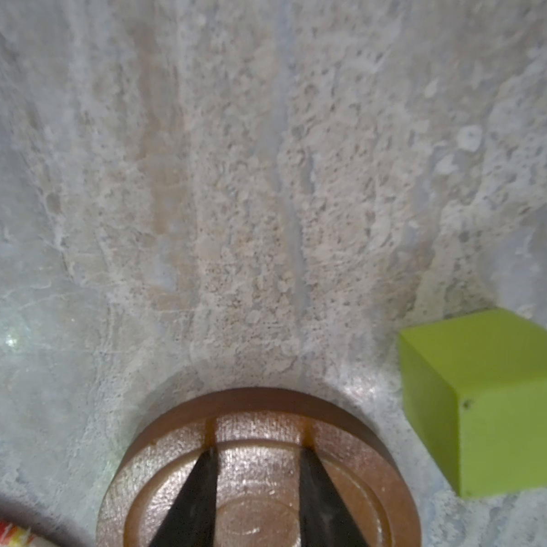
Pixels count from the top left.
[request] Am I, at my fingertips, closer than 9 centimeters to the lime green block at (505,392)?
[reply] yes
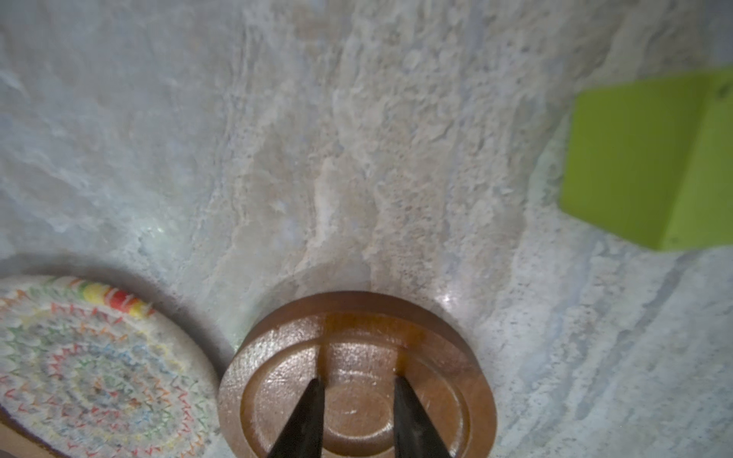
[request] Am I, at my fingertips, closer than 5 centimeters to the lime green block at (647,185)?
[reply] no
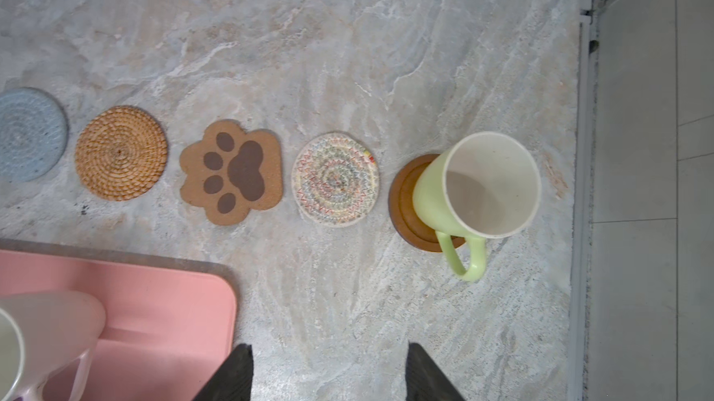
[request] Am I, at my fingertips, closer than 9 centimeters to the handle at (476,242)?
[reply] no
